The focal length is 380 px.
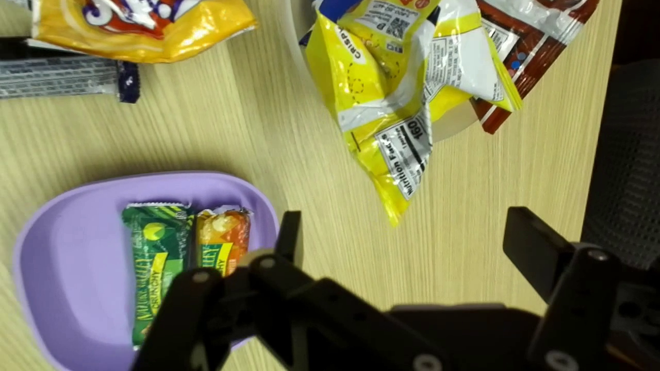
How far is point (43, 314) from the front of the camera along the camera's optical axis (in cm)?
29.3

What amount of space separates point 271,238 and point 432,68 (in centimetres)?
19.9

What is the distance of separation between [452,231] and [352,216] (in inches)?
5.89

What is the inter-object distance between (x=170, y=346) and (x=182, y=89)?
0.24 m

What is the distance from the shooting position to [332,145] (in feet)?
1.15

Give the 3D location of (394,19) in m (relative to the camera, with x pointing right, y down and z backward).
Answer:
(0.034, -0.092, -0.209)

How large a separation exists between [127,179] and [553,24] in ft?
0.97

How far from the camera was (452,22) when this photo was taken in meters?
0.21

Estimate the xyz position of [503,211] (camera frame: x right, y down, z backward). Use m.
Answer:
(0.222, 0.034, -0.493)

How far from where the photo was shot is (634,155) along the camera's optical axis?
631 mm

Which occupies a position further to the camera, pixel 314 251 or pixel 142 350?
pixel 314 251

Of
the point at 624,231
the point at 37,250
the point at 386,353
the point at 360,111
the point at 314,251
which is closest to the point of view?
the point at 386,353

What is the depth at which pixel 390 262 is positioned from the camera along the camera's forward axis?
447 mm

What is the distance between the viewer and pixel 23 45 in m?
0.22

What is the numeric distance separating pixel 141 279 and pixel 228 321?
22.6 centimetres

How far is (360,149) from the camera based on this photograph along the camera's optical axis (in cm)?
20.9

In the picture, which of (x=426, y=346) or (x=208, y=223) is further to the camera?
(x=208, y=223)

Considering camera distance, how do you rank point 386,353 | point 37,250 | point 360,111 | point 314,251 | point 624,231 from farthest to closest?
point 624,231
point 314,251
point 37,250
point 360,111
point 386,353

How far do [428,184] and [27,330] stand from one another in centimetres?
39.0

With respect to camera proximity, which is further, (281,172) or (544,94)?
(544,94)

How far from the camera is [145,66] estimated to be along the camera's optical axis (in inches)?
10.43

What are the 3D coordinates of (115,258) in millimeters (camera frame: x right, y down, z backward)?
(-178, 60, -311)

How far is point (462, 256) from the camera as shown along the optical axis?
1.633ft
